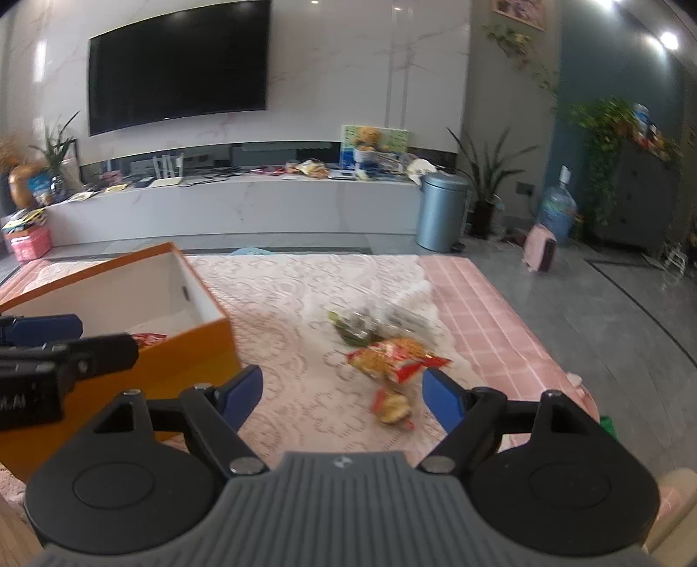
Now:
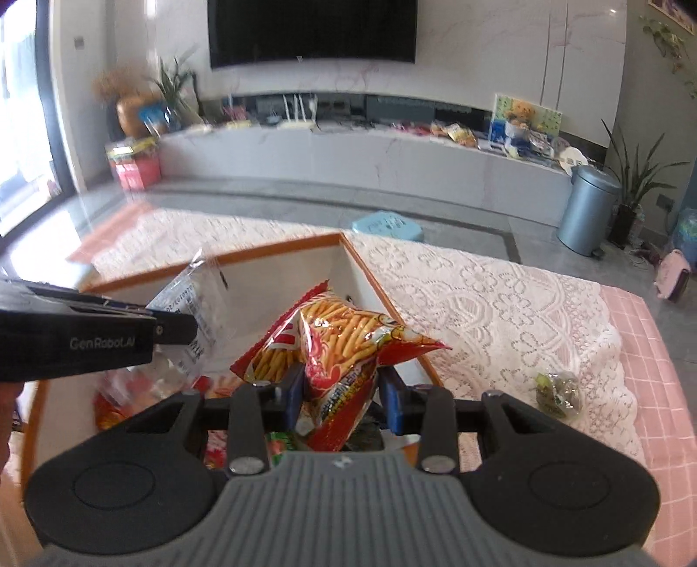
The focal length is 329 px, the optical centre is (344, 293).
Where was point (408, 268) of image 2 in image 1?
[240, 271]
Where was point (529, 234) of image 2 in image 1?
[387, 246]
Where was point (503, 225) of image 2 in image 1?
[361, 243]
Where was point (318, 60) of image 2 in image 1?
[182, 118]
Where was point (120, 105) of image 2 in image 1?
[11, 176]
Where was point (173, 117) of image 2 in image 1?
[58, 186]
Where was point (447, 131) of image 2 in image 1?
[300, 168]
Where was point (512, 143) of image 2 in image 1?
[361, 167]
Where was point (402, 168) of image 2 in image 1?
[262, 208]
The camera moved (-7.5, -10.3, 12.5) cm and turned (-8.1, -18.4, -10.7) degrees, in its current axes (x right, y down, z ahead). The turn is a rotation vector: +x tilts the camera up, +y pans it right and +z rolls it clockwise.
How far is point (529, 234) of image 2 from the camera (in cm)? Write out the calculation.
Match in image 1: (387, 246)
Lens distortion: too large to triangulate
Depth by eye: about 136.8 cm
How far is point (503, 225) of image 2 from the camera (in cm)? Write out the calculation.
Match in image 1: (361, 243)
Lens distortion: too large to triangulate
Depth by eye: about 141.8 cm
